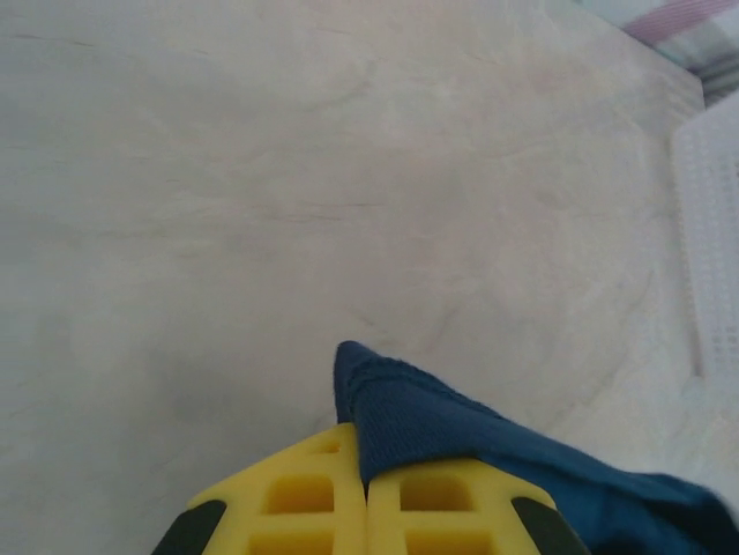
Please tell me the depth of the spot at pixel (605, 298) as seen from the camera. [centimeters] 37.0
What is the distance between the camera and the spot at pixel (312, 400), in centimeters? 20.0
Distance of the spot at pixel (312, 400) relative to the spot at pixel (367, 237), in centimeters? 8.3
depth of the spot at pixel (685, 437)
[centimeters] 43.6
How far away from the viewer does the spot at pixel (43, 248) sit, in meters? 0.147
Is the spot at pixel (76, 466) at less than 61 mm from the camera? no
